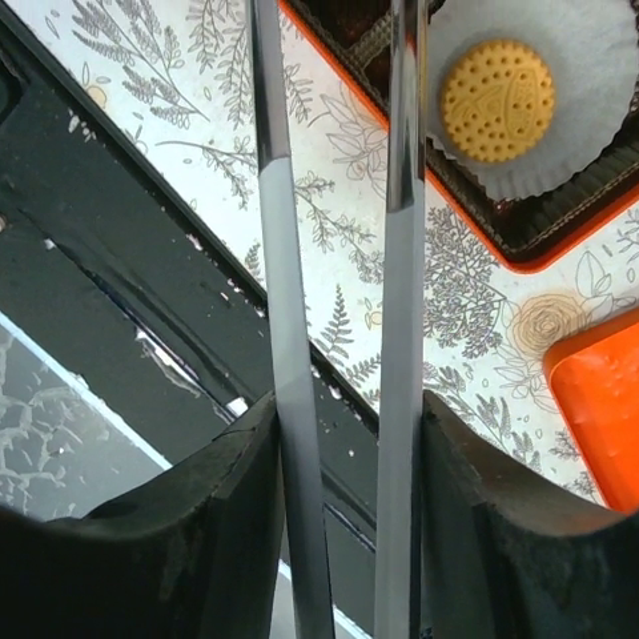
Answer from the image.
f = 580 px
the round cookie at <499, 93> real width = 0.05 m
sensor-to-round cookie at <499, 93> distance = 0.24 m
